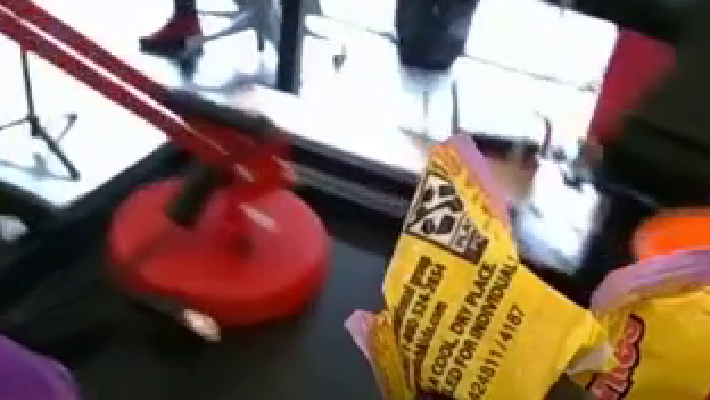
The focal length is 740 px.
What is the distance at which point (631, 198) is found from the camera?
507 mm

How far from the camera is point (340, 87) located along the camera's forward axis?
2.857m

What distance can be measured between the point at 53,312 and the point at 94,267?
48mm

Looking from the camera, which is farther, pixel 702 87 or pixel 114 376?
pixel 702 87

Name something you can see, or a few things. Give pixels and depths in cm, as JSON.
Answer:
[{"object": "crinkled yellow candy wrapper", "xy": [469, 321], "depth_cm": 9.2}]

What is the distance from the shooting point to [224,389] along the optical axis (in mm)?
421

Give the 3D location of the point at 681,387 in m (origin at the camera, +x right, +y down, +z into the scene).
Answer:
(0.052, 0.030, 0.111)

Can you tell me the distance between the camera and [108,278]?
1.529ft

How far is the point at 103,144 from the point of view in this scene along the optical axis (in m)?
2.292

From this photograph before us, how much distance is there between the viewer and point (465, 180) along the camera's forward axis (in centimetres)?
10.0

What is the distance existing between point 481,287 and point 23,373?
23.0 cm

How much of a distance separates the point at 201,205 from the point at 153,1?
2.876 metres

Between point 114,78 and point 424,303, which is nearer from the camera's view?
point 424,303

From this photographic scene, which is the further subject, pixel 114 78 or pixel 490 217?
pixel 114 78

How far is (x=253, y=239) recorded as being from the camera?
1.623 ft

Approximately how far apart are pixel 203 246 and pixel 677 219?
0.978ft

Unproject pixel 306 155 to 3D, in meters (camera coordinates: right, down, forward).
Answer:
(-0.041, -0.037, 0.644)

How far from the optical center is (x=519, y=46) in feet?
11.023
